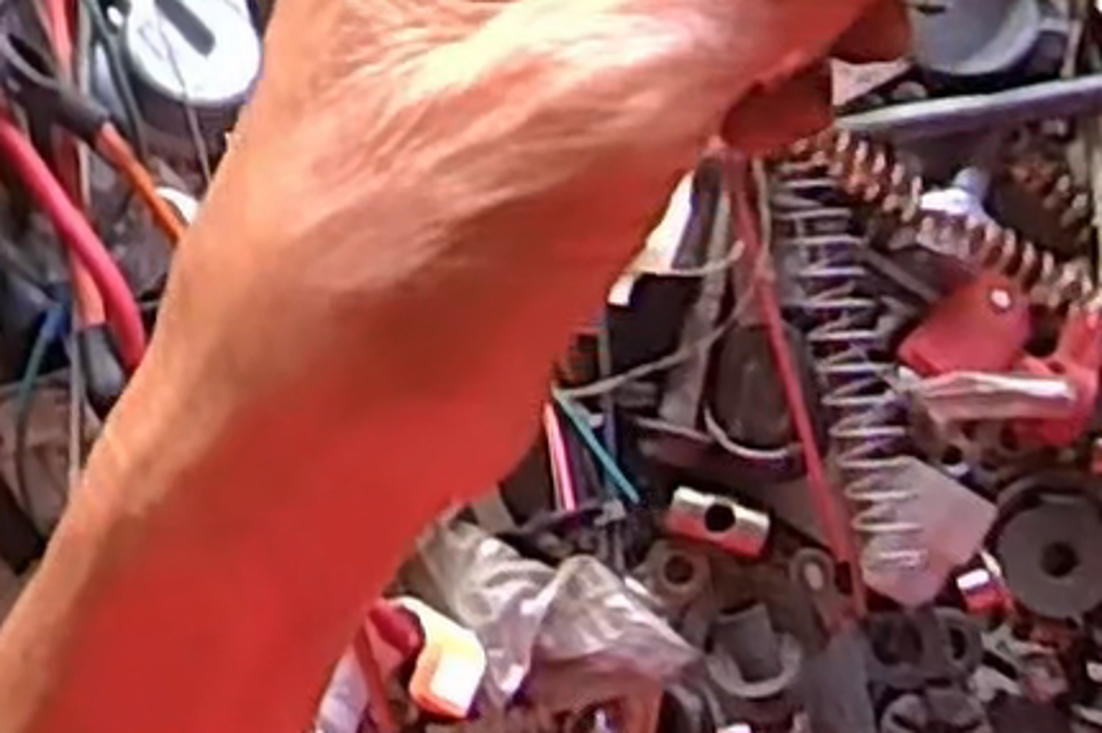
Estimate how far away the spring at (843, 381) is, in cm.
37.1
